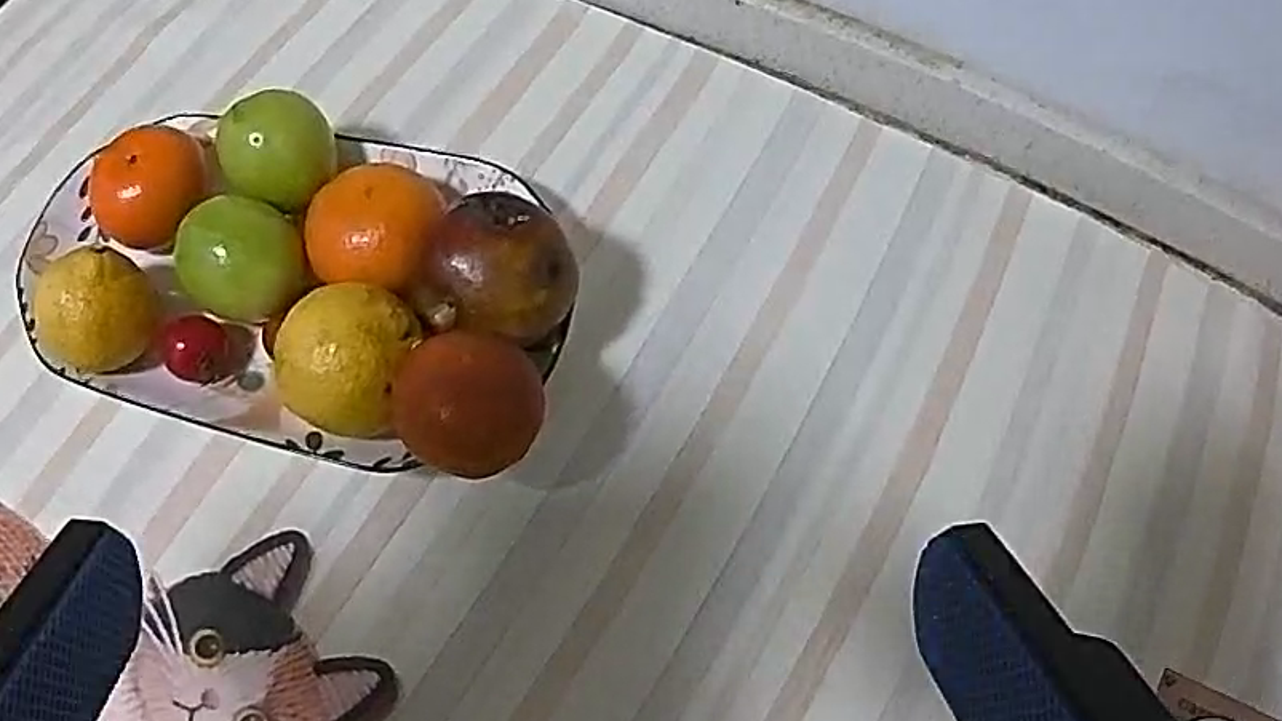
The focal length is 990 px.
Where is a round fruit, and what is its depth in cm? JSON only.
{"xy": [339, 349], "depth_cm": 36.5}
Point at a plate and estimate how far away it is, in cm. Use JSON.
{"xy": [242, 406], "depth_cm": 41.1}
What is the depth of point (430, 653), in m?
0.36
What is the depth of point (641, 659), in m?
0.36
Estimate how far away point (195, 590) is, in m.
0.38
